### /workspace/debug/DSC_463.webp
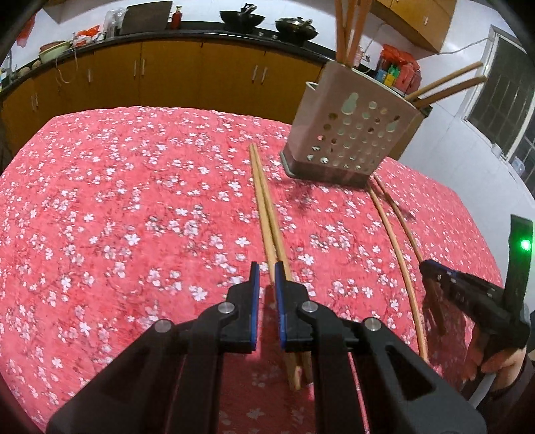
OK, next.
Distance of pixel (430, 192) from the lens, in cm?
39.2
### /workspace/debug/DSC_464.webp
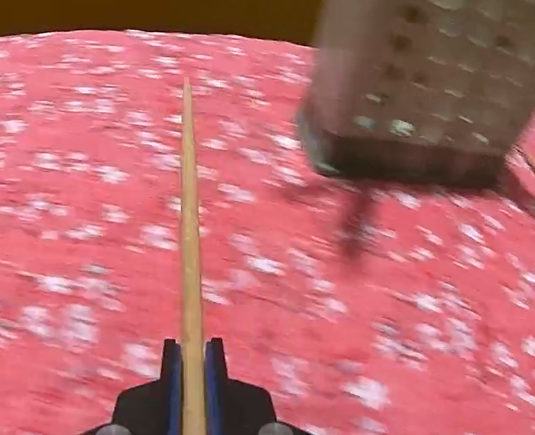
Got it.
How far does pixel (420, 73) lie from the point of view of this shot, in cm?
17.6
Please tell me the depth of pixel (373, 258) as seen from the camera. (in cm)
17.9
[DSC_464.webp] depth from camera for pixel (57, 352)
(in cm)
12.1
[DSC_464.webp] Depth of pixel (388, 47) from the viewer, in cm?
16.5
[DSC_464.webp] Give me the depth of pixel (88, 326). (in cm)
13.0
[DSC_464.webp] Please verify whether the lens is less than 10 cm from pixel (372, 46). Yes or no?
no
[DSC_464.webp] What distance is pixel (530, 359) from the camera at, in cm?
15.8
